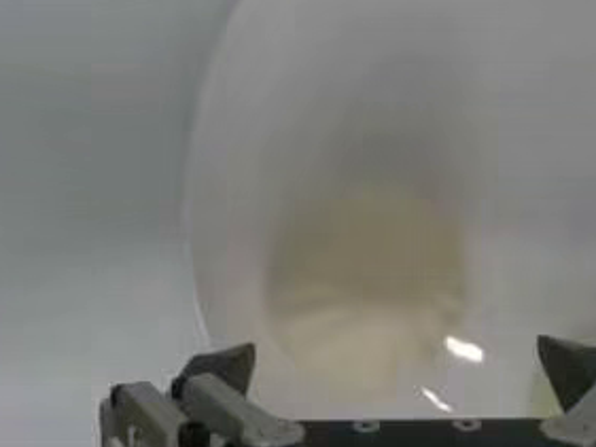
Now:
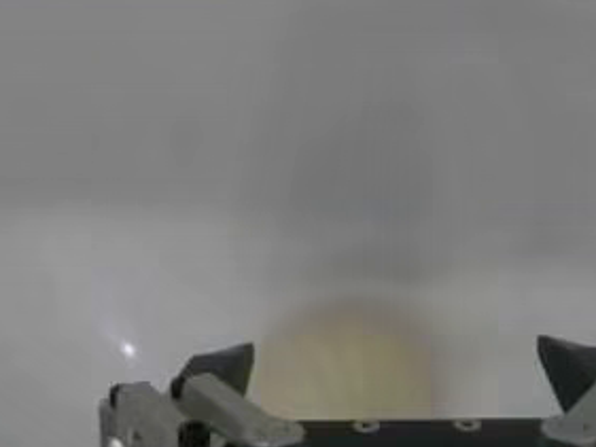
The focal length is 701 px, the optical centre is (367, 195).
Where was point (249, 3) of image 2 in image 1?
[536, 53]
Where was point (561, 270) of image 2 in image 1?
out of view
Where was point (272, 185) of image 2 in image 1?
[556, 220]
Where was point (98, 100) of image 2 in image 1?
[404, 148]
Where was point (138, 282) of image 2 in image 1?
[438, 311]
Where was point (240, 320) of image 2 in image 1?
[526, 344]
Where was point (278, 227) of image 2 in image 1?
[561, 259]
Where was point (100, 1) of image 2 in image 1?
[407, 58]
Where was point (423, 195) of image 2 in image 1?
out of view
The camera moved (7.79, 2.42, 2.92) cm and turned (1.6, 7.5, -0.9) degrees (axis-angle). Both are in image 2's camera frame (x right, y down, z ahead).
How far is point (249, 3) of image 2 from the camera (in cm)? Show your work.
Match in image 1: (536, 53)
Lens distortion: small
Corrected for the turn = (536, 53) rotated by (-1.6, -7.5, 0.9) degrees = (443, 78)
Shift in x = 443 - 249 = 194 px
Pixels from centre = 443 - 367 = 76 px
Depth = (focal length · move right - pixels from centre · move ahead) / shift = (701 · 7.79 - 76 · 2.92) / 194 = (5460.79 - 221.92) / 194 = 5238.87 / 194 = 27.0 cm
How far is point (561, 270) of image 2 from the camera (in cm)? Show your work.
Match in image 1: out of view, so can't triangulate
Estimated depth ≈ 30.0 cm
